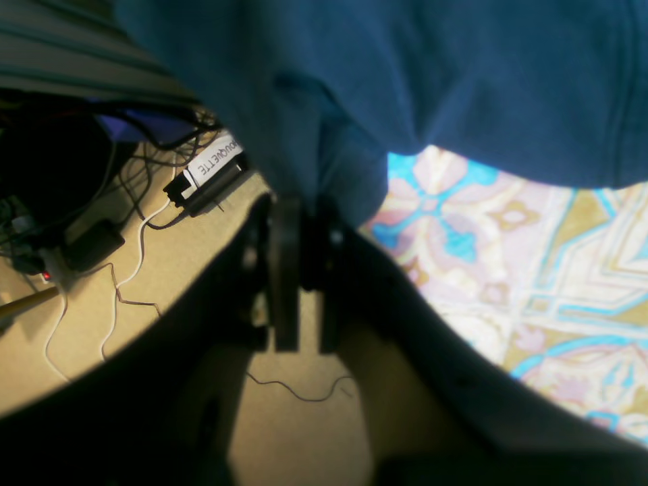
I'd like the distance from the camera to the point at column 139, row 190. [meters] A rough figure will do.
0.98

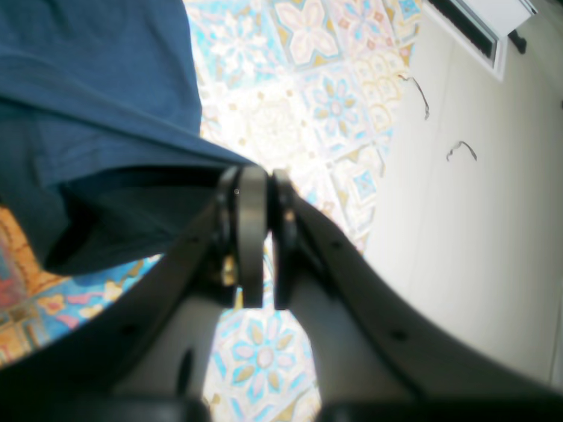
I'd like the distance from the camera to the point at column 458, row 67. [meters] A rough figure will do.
0.50

